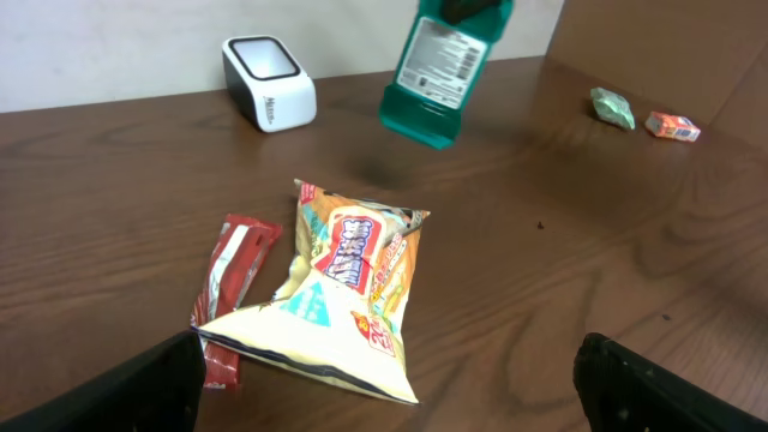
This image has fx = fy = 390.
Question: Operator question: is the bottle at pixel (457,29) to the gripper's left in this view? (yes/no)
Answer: No

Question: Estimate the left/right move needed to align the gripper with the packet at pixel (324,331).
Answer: Left: 36 mm

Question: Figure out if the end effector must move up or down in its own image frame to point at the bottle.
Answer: Up

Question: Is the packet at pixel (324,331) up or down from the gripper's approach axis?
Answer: Down

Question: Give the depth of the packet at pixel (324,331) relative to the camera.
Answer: 231 mm

